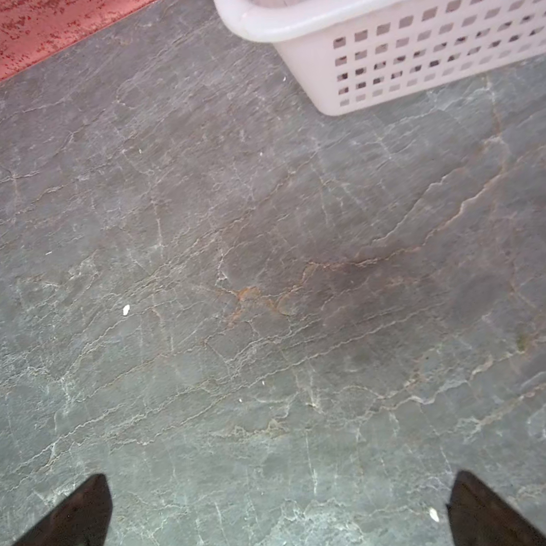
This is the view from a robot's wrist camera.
What is the vertical displacement of the white perforated basket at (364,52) from the gripper axis in the gripper frame? 11.4 cm up relative to the gripper axis.
How far apart sideways are the gripper tips and the white perforated basket, and in what direction? 5.0 cm to the right, more or less.
What is the depth gap between the gripper fingertips and the white perforated basket, along the approach direction only? About 15.6 cm.
